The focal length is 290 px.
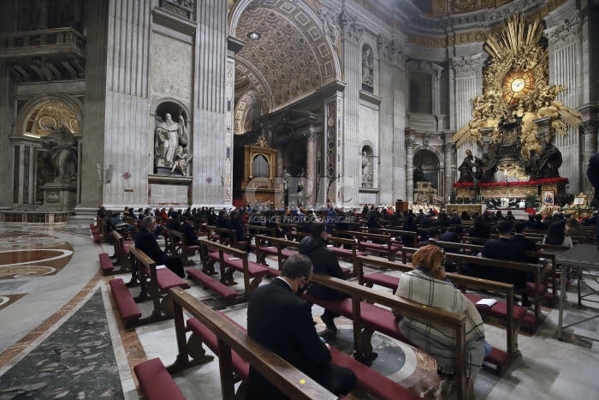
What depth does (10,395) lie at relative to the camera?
1.76 metres

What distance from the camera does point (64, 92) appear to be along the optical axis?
11117 millimetres

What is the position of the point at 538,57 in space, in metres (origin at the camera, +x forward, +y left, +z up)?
(18.06, -14.92, 8.86)

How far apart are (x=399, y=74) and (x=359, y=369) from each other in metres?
21.2

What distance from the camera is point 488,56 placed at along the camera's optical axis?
802 inches

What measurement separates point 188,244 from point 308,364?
4919mm

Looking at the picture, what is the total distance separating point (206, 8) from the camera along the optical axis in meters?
11.5

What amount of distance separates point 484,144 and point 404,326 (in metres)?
21.3

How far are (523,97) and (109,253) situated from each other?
2289 cm

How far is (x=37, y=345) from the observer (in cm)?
235

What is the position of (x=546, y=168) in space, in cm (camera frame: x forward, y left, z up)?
(1496, -1276, 164)

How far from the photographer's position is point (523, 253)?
11.5ft

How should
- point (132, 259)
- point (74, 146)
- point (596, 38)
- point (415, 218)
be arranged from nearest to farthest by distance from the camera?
point (132, 259) < point (415, 218) < point (74, 146) < point (596, 38)

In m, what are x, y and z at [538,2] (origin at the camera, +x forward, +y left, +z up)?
(17.67, -14.60, 12.01)

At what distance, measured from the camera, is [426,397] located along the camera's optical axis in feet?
6.19

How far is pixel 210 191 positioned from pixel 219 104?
361 cm

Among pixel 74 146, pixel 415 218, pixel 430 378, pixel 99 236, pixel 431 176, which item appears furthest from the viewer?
pixel 431 176

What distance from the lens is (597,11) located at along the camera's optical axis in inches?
588

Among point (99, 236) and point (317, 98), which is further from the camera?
point (317, 98)

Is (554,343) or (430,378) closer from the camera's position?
(430,378)

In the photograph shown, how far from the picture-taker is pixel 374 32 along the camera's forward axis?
18.0 meters

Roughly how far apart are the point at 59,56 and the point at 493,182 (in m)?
22.3

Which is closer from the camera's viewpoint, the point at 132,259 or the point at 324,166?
the point at 132,259
